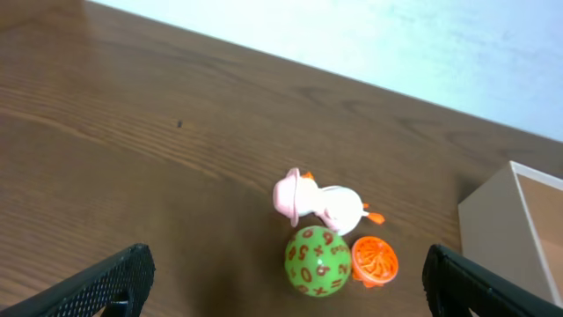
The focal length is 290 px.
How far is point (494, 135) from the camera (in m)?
0.578
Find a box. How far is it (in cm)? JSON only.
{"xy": [511, 212], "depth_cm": 31.5}
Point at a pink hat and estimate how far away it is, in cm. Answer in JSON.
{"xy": [286, 186], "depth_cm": 33.1}
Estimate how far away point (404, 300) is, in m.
0.313
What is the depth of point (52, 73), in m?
0.442
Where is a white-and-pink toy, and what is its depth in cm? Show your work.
Pixel: (332, 202)
Opposite edges: (273, 189), (358, 222)
Size in pixels = sqrt((358 - 273)^2 + (222 - 189)^2) = 91 px
Real size: about 10.6 cm
Depth = focal length * real size / size in pixels = 290 * 10.6 / 91 = 33.8 cm
